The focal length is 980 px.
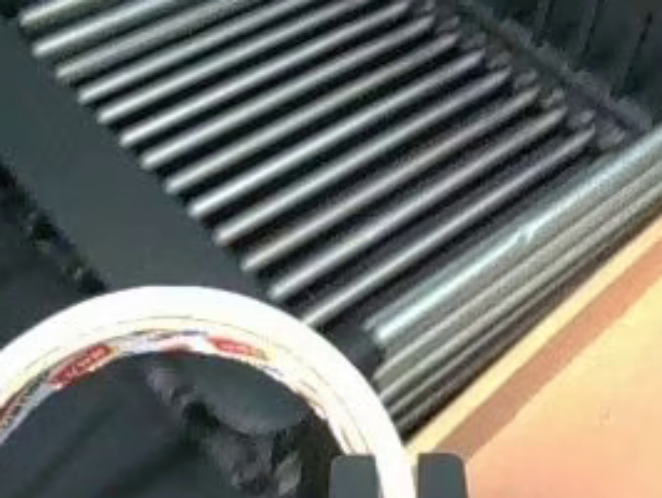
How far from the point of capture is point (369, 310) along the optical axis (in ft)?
1.158

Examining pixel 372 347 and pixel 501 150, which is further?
pixel 501 150

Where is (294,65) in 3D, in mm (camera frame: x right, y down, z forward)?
(-16, -81, 431)

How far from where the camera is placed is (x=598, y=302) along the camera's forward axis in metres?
0.325

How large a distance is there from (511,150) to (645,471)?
0.142 meters

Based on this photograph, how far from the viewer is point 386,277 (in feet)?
1.167

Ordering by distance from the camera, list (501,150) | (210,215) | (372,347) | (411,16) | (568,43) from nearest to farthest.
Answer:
1. (372,347)
2. (210,215)
3. (501,150)
4. (568,43)
5. (411,16)

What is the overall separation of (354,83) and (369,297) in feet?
0.361

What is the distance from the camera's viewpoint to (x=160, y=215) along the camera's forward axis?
0.268m

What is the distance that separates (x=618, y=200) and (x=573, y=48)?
0.127m

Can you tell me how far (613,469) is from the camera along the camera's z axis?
12.62 inches

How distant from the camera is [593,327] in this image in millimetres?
340

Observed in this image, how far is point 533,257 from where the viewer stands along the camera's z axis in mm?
297

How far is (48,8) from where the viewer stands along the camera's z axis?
367mm

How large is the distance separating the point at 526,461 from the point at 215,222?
0.146 metres

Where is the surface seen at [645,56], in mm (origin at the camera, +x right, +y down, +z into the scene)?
(130, -79, 394)

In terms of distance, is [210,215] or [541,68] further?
[541,68]

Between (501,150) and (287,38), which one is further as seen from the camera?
(287,38)

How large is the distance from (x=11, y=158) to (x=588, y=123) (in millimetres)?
243

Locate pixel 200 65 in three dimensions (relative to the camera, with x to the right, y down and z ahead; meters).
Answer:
(-0.056, -0.080, 0.422)

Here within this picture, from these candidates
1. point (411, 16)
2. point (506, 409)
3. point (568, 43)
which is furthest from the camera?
point (411, 16)

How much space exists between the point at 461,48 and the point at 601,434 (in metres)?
0.195

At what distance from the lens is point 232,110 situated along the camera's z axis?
411 millimetres
